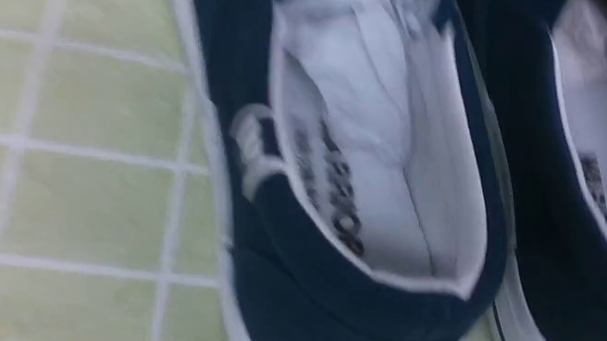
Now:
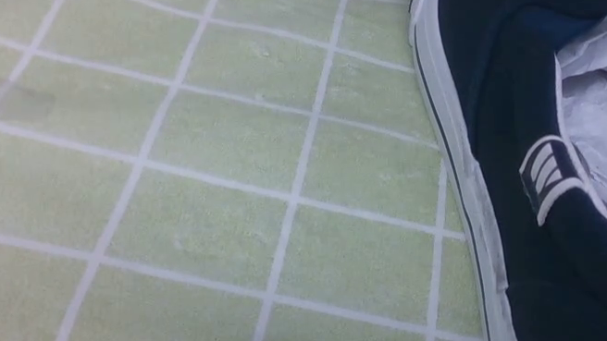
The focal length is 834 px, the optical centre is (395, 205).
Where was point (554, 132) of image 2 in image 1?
[264, 100]
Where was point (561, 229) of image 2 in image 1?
[263, 211]
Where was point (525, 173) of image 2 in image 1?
[234, 138]
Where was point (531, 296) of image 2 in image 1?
[241, 260]
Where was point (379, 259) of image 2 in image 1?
[113, 205]
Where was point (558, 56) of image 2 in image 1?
out of view
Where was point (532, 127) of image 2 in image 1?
[242, 90]
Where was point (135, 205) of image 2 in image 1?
out of view
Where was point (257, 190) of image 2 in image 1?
out of view
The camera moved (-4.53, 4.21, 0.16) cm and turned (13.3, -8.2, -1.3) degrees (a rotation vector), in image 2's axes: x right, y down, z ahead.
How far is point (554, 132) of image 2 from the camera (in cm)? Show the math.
Match in image 1: (264, 100)
Lens distortion: small
With the camera's turn undone = (264, 100) rotated by (-13.3, 8.2, 1.3) degrees = (385, 293)
Shift in x = 385 − 554 = -169 px
Pixels from centre = 385 − 395 = -10 px
Depth = (focal length × move right − pixels from centre × move ahead) / shift = (834 × (-4.53) − (-10) × 0.16) / (-169) = (-3778.02 − (-1.6)) / (-169) = -3776.42 / (-169) = 22.3 cm
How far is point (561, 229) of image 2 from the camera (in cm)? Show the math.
Match in image 1: (263, 211)
Lens distortion: small
With the camera's turn undone = (263, 211) rotated by (-13.3, 8.2, 1.3) degrees = (380, 406)
Shift in x = 380 − 561 = -181 px
Pixels from centre = 380 − 395 = -15 px
Depth = (focal length × move right − pixels from centre × move ahead) / shift = (834 × (-4.53) − (-15) × 0.16) / (-181) = (-3778.02 − (-2.4)) / (-181) = -3775.62 / (-181) = 20.9 cm
